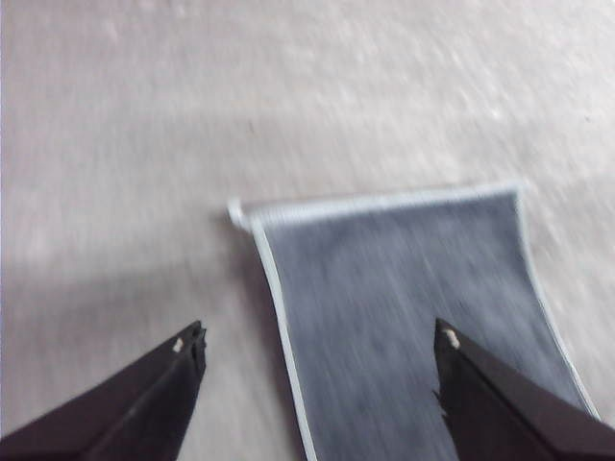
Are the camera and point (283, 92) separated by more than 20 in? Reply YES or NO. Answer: NO
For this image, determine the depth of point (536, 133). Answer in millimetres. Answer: Close to 454 mm.
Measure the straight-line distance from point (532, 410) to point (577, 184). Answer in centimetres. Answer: Close to 44.5 cm.
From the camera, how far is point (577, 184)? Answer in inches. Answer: It's about 17.9 in away.
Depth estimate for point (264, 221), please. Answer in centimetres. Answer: Estimated at 24.3 cm.
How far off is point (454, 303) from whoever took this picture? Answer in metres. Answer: Point (454, 303) sits about 0.295 m away.
